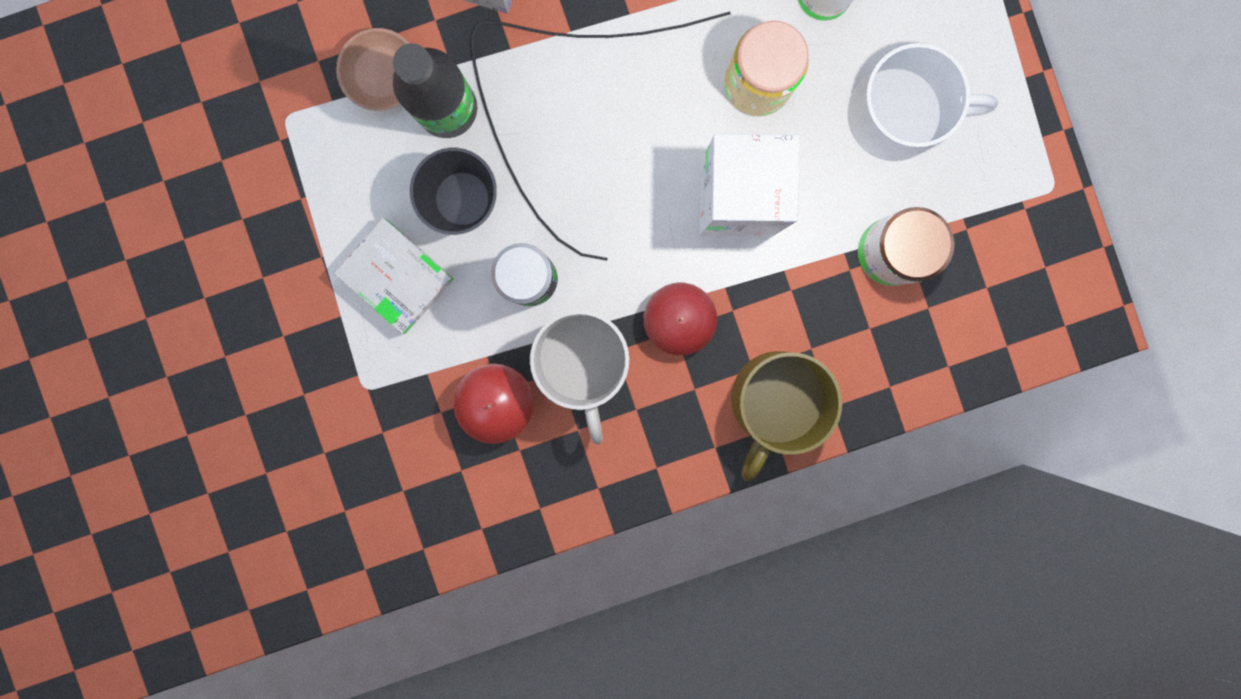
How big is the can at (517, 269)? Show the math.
Real span ~ 5.8 cm
Edges: (500, 252), (547, 299)
Span in the image = sqrt((547 - 500)**2 + (299 - 252)**2) = 66 px
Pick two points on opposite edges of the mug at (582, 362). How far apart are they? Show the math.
Real span ~ 9.4 cm
Edges: (545, 325), (614, 394)
Span in the image = sqrt((614 - 545)**2 + (394 - 325)**2) = 98 px
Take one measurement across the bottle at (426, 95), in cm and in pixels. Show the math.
Real span ~ 5.8 cm
Edges: (409, 113), (456, 65)
Span in the image = sqrt((456 - 409)**2 + (113 - 65)**2) = 67 px
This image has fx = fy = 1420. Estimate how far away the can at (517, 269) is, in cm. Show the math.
Distance from the camera = focal length * real span / span in the image = 1420 * 5.8 / 66 = 124.8 cm
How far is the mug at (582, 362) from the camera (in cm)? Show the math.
Distance from the camera = focal length * real span / span in the image = 1420 * 9.4 / 98 = 136.2 cm
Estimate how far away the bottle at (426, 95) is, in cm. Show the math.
Distance from the camera = focal length * real span / span in the image = 1420 * 5.8 / 67 = 122.9 cm
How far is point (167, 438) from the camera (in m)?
1.38
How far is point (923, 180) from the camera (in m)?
1.37
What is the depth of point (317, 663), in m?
2.06
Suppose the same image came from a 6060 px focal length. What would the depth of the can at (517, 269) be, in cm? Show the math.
Distance from the camera = focal length * real span / span in the image = 6060 * 5.8 / 66 = 532.5 cm
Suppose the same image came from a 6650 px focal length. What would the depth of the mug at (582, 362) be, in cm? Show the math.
Distance from the camera = focal length * real span / span in the image = 6650 * 9.4 / 98 = 637.9 cm
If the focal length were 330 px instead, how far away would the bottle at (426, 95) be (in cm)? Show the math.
Distance from the camera = focal length * real span / span in the image = 330 * 5.8 / 67 = 28.6 cm
